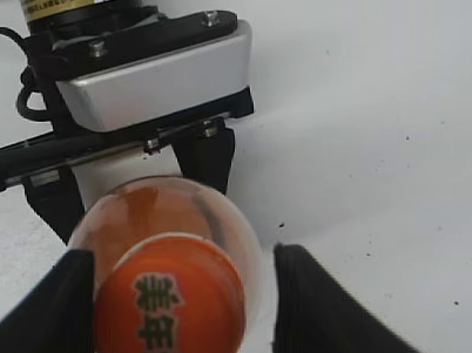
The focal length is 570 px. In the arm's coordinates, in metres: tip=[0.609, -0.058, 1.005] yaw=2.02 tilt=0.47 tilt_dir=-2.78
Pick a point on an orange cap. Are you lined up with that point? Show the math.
Orange cap: pixel (166, 317)
Spot straight below the gripper: (187, 296)
Error right in the picture ≈ -0.005 m
Error up in the picture ≈ -0.001 m
Picture right, in the arm's axes = (cos(yaw), sin(yaw)) = (cos(2.02), sin(2.02)) = (-0.434, 0.901)
Picture up, in the arm's axes = (-sin(yaw), cos(yaw)) = (-0.901, -0.434)
Move = error right * picture right + error up * picture up = -0.005 * (-0.434, 0.901) + (-0.001) * (-0.901, -0.434) = (0.003, -0.004) m
Target = tip + move = (0.609, -0.058) + (0.003, -0.004) = (0.612, -0.062) m
Distance to move = sqrt(0.003^2 + (-0.004)^2) = 0.005 m
Lined up (within 0.02 m)? 0.005 < 0.02, so yes
